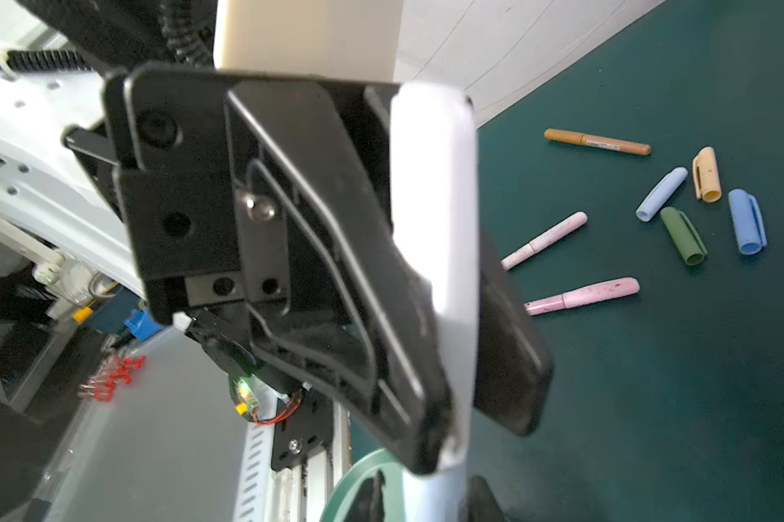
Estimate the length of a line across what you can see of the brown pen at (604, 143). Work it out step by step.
True size: about 13.1 cm
Edge pixels: (544, 133), (651, 151)
Apparent size = sqrt((651 - 544)^2 + (151 - 133)^2) = 109 px
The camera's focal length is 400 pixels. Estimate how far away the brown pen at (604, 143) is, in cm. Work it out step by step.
Depth = focal length * true size / apparent size = 400 * 13.1 / 109 = 48.1 cm
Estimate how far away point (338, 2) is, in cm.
10.2
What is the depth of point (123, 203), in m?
0.094
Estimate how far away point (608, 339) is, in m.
0.314
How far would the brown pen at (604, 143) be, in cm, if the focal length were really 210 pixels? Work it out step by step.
Depth = focal length * true size / apparent size = 210 * 13.1 / 109 = 25.2 cm
